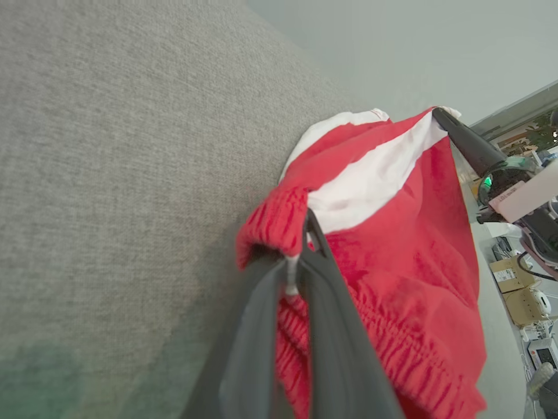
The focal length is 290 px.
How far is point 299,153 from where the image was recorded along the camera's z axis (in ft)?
0.559

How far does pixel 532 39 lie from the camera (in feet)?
2.172

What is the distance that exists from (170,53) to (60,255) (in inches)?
4.26

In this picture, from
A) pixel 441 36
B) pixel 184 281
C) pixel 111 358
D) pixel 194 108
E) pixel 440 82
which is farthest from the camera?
pixel 440 82

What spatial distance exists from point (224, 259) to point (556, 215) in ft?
0.860

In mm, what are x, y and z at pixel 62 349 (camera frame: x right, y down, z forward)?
(-55, 36, 72)

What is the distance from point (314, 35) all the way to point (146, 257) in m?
0.636

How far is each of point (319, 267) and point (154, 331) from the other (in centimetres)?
5.6

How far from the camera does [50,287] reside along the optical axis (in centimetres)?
7.4

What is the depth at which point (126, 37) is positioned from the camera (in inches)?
4.81

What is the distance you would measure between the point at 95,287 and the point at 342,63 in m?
0.722

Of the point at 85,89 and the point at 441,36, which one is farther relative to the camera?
the point at 441,36

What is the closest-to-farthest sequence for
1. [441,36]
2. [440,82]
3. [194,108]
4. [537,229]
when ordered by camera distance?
[194,108]
[537,229]
[441,36]
[440,82]

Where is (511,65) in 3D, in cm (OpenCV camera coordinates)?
(64.5, -39.9, 73.5)

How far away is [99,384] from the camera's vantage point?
75 mm

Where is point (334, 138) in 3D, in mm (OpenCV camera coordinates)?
(40, -50, 199)

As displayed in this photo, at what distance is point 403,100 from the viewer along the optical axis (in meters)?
0.814

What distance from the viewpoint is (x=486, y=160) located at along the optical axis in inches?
9.73

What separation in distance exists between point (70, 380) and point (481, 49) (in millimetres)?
943

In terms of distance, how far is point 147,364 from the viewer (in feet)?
0.274

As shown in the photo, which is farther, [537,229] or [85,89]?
[537,229]

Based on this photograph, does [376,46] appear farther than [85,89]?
Yes

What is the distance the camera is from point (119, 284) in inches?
3.37
